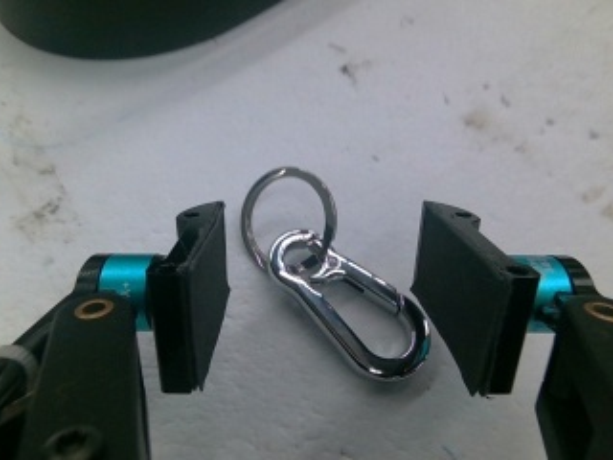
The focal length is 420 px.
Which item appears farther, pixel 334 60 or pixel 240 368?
pixel 334 60

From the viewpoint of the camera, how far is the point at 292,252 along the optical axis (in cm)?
11.7

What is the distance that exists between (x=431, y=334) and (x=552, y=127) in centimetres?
8.8

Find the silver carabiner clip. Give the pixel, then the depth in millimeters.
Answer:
(349, 303), 111 millimeters

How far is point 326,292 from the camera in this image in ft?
0.37

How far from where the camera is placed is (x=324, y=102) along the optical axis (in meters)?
0.15

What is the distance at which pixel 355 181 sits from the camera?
0.13 m

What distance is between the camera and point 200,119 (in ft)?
0.48

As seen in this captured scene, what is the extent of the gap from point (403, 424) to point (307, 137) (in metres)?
0.09

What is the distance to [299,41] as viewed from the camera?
0.17 meters

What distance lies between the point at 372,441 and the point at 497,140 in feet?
0.34

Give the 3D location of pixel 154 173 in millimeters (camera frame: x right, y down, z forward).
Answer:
(-50, -19, 133)

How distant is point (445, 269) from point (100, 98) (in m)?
0.14

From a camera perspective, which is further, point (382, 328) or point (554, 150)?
point (554, 150)

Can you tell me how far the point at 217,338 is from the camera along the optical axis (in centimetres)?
10.0

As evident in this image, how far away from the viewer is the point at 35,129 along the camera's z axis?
14.4cm

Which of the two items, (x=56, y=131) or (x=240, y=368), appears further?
(x=56, y=131)

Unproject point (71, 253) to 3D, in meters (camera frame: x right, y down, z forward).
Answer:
(-0.069, 0.007, 0.118)
